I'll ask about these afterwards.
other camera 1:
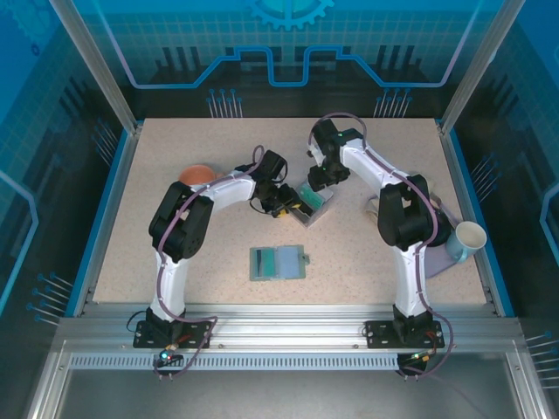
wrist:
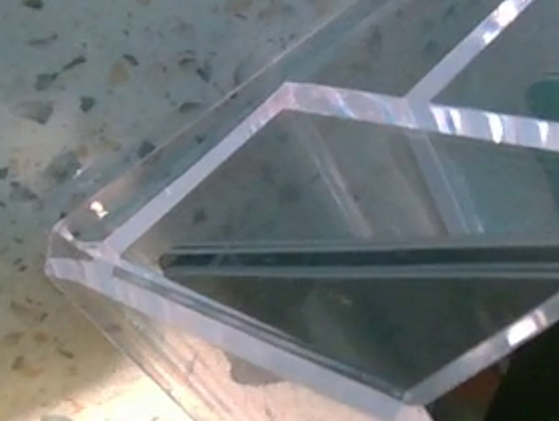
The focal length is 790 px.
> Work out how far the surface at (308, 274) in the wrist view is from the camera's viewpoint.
around 7.8 cm
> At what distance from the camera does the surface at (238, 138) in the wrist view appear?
around 9.3 cm
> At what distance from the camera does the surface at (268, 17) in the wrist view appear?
around 8.9 cm
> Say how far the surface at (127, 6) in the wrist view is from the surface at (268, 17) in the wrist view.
around 1.7 cm
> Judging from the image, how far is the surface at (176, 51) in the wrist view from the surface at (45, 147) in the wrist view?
around 1.7 cm
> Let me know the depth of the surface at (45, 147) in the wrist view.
around 8.4 cm
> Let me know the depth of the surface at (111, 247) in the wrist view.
around 9.1 cm
